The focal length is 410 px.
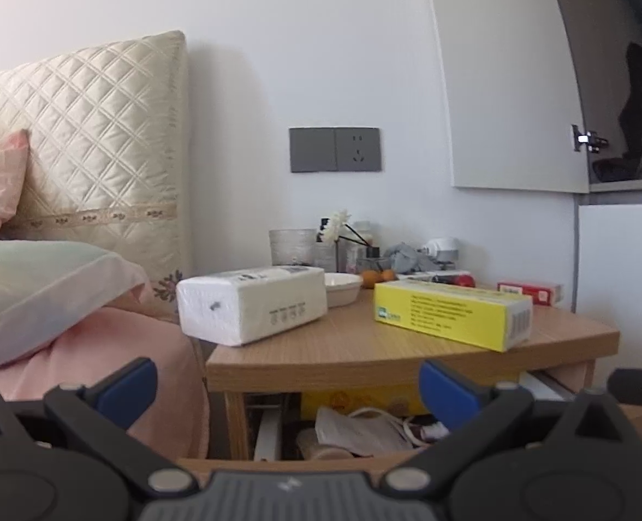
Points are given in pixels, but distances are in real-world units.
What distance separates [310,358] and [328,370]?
19 mm

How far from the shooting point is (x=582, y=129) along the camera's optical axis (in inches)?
28.97

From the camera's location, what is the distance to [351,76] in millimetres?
722

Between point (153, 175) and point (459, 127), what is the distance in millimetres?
565

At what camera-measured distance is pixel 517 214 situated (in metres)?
0.77

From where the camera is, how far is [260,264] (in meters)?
0.74

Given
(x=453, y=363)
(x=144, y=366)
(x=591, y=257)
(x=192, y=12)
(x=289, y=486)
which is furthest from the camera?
(x=591, y=257)

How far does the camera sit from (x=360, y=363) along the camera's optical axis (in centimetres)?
30.6

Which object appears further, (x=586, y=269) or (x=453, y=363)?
(x=586, y=269)

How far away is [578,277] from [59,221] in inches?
41.11

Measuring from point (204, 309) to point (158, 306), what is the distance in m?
0.29

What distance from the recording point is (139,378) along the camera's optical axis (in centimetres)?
11.6

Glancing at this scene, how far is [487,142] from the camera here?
0.73 metres

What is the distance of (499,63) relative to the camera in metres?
0.71

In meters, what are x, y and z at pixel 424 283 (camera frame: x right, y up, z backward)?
(0.108, -0.024, -0.413)

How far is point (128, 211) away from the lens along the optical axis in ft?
1.89

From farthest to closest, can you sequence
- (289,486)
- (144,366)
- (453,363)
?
(453,363) → (144,366) → (289,486)

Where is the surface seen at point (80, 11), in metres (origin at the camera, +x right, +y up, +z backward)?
(-0.523, 0.564, -0.654)

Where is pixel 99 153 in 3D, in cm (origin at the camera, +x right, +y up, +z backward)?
(-35.6, 17.6, -56.8)

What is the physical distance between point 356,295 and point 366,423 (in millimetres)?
198

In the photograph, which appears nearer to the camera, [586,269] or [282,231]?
[282,231]

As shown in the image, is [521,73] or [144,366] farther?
[521,73]

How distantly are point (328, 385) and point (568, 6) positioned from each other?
1023mm
